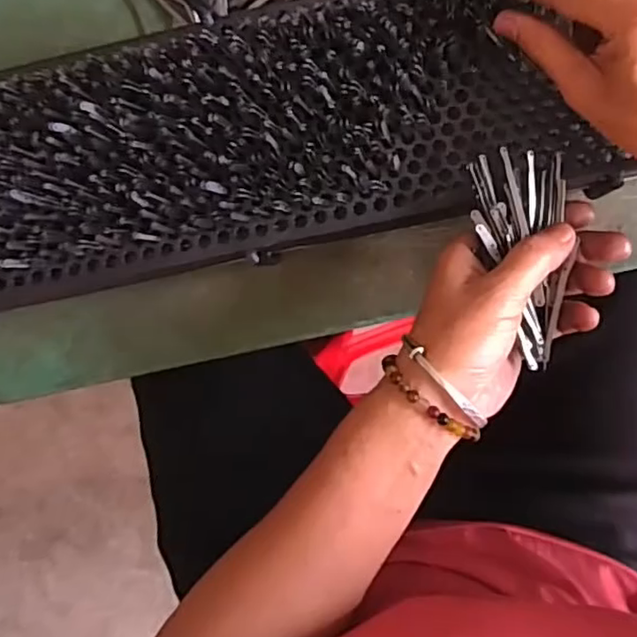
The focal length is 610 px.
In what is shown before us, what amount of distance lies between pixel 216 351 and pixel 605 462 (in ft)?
0.938

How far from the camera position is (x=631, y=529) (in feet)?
1.382

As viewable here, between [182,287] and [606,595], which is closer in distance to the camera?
[606,595]

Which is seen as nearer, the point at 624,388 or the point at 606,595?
the point at 606,595

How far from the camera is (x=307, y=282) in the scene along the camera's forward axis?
1.369 feet

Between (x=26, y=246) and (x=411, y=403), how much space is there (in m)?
0.245

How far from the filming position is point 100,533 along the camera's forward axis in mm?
1212

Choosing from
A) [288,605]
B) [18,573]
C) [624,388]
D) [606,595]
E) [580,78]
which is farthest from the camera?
[18,573]

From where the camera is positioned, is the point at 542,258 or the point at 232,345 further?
the point at 232,345

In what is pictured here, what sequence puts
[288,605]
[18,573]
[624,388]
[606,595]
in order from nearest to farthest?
[288,605], [606,595], [624,388], [18,573]

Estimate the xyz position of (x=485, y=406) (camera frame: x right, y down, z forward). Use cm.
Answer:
(8.3, 4.1, 30.0)

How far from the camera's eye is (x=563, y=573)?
0.376 m

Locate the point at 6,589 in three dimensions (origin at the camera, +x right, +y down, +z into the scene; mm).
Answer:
(-545, 471, 1257)

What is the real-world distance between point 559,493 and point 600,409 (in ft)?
0.217

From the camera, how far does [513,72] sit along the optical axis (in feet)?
1.077

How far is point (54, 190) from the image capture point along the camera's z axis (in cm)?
37.1

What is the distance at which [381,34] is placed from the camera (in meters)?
0.325

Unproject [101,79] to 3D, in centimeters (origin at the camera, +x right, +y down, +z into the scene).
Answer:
(-12.4, -14.1, 36.0)

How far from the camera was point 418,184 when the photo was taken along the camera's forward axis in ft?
1.117

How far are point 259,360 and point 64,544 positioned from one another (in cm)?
84.5

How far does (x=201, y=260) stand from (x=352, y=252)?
0.099m

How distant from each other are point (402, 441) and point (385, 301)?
0.454 feet

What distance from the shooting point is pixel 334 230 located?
0.353 metres
